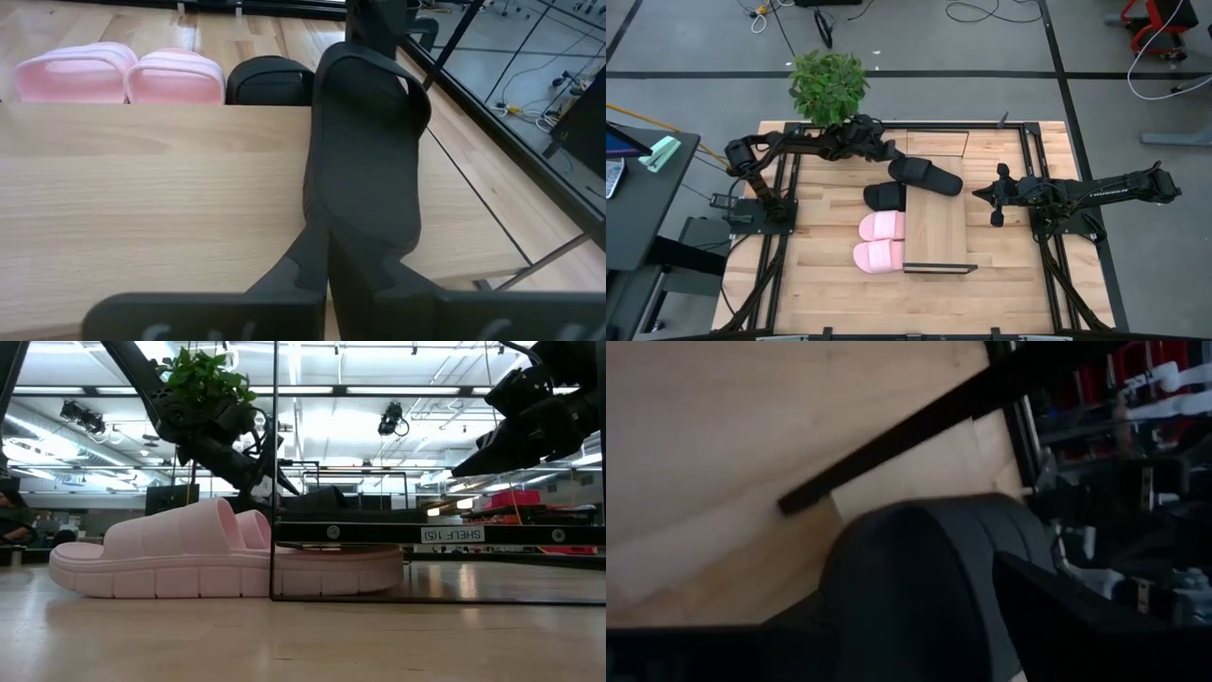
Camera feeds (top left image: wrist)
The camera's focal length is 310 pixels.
Depth estimate for the shelf board at (142, 190), please.
Answer:
220 mm
Depth estimate for pixel (498, 286), please.
Answer:
263 mm
Depth estimate for pixel (261, 116), please.
Answer:
298 mm
Depth estimate for pixel (518, 96), please.
Answer:
2655 mm
Depth estimate for pixel (206, 22), please.
Answer:
572 mm
Depth estimate for pixel (457, 104), please.
Answer:
483 mm
Tell me the distance between the shelf board at (142, 190) and pixel (457, 104).
Answer:
462 mm
